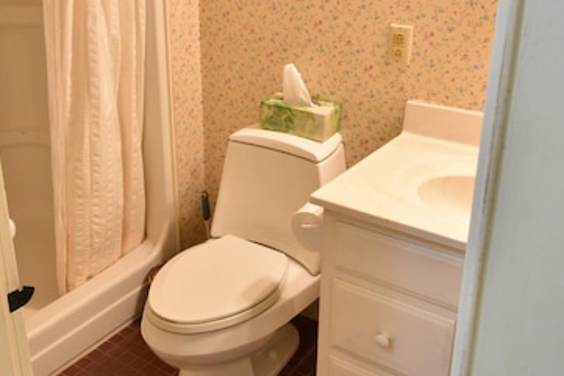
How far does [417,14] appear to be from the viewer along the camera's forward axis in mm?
1751

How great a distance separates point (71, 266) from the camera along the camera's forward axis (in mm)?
2131

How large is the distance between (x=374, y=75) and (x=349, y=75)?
8cm

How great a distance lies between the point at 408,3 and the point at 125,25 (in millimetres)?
905

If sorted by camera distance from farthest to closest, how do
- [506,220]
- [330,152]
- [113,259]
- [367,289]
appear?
1. [113,259]
2. [330,152]
3. [367,289]
4. [506,220]

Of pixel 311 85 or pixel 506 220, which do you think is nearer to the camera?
pixel 506 220

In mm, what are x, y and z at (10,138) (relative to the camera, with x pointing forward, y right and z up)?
(2413, -1104, 201)

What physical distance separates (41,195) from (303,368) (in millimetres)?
1278

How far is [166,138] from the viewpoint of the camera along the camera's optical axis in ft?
7.23

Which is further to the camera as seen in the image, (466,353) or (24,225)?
(24,225)

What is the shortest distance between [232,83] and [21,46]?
0.84 metres

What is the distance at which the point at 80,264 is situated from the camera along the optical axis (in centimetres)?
215

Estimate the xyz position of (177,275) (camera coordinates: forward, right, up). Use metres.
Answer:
(1.91, -0.32, -0.27)

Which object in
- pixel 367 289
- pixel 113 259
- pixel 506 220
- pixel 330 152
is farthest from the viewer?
pixel 113 259

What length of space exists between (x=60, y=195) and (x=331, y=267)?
98cm

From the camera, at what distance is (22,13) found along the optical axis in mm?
2227

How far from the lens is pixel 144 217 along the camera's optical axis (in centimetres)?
234

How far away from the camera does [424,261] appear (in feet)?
4.66

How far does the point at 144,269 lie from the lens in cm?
229

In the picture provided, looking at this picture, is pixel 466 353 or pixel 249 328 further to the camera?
pixel 249 328

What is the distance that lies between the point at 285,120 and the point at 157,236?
28.9 inches

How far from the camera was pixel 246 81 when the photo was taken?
2174 mm

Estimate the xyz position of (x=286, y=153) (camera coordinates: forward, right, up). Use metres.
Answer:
(1.92, 0.01, 0.11)
